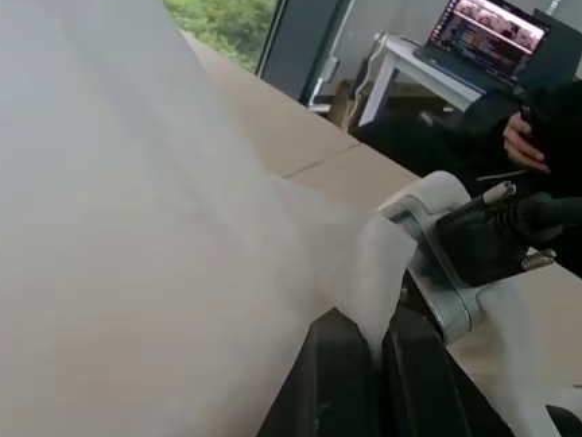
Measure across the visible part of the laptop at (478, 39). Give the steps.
Physical size ~ 26.8 cm
Endpoints: (441, 18), (527, 66)
Size in the image = sqrt((527 - 441)**2 + (66 - 18)**2) = 98 px
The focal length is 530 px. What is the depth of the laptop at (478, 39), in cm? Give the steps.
Depth = focal length * physical size / size in the image = 530 * 26.8 / 98 = 144.9 cm
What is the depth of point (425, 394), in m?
0.066
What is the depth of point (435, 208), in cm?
13.2
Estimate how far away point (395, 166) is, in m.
0.625
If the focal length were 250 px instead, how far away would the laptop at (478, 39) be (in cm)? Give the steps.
Depth = focal length * physical size / size in the image = 250 * 26.8 / 98 = 68.4 cm
